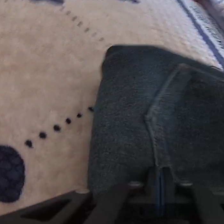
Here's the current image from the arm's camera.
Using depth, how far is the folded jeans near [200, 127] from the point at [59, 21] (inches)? 8.9 inches.
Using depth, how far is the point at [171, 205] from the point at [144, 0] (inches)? 20.0 inches.
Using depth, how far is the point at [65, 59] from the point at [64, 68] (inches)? 0.6 inches.
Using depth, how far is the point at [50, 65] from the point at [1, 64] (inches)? 2.0 inches.
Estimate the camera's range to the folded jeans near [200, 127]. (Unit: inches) 7.0 inches.
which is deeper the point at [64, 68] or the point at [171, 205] The point at [64, 68].
